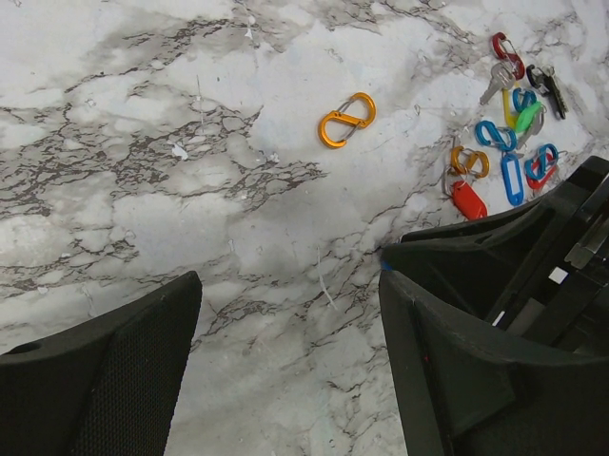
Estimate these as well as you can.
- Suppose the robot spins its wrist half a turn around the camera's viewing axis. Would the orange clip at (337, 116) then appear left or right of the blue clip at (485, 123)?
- Right.
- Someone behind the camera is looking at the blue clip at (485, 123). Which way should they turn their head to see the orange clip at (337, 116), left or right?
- Left.
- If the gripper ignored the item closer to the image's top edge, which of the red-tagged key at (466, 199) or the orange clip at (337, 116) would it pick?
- The red-tagged key.
